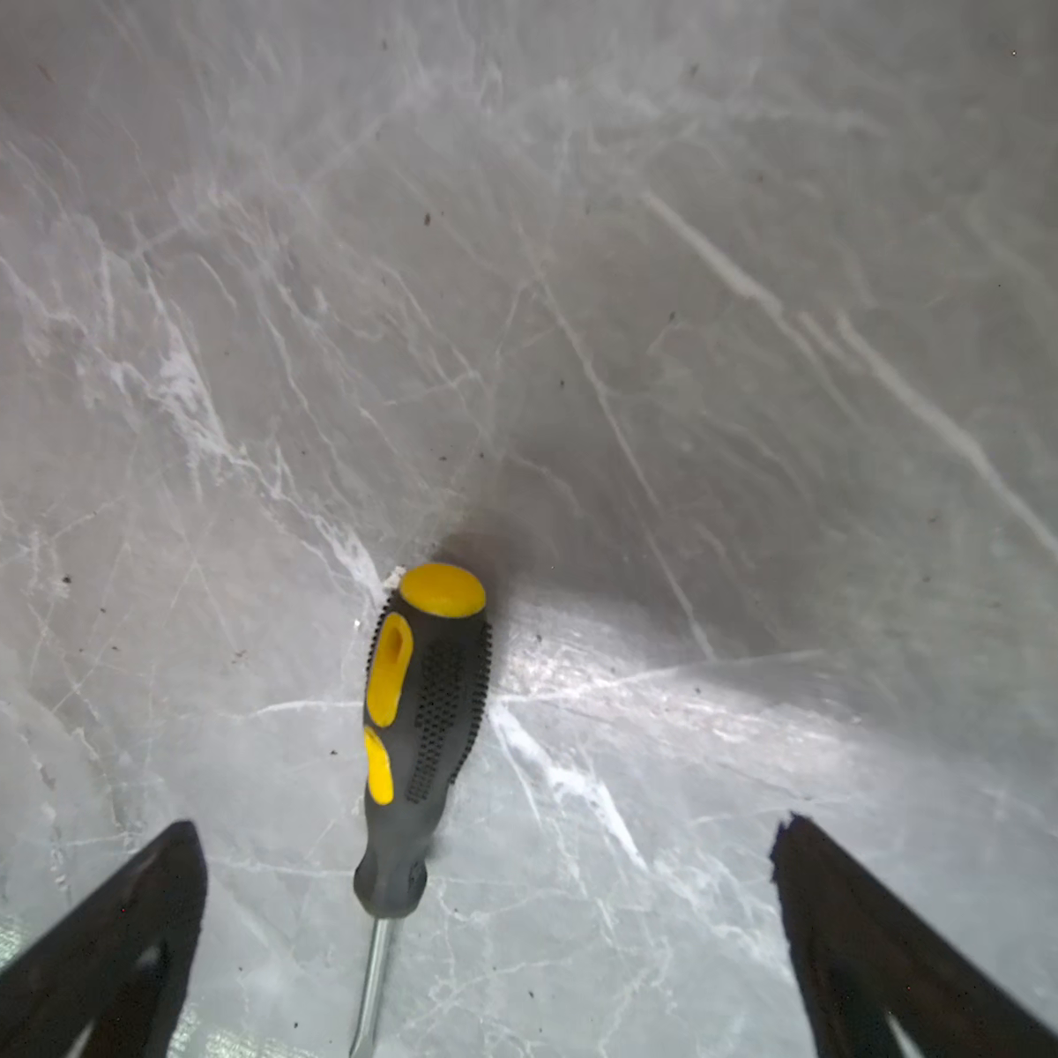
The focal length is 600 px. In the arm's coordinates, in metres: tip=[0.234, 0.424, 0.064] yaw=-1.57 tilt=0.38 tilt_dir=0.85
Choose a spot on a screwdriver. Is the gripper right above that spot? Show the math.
Screwdriver: pixel (429, 659)
Where the gripper would land: (541, 701)
Gap right in the picture: about -0.018 m
Gap up in the picture: about 0.019 m
Picture right, in the arm's axes = (cos(yaw), sin(yaw)) = (cos(-1.57), sin(-1.57)) = (0.001, -1.000)
Picture up, in the arm's axes = (-sin(yaw), cos(yaw)) = (1.000, 0.001)
Move = gap right * picture right + gap up * picture up = -0.018 * (0.001, -1.000) + 0.019 * (1.000, 0.001) = (0.019, 0.018) m
Target = tip + move = (0.234, 0.424) + (0.019, 0.018) = (0.253, 0.442) m
Length of the move = sqrt(0.019^2 + 0.018^2) = 0.026 m
Lined up (within 0.02 m)? 0.026 >= 0.02, so no
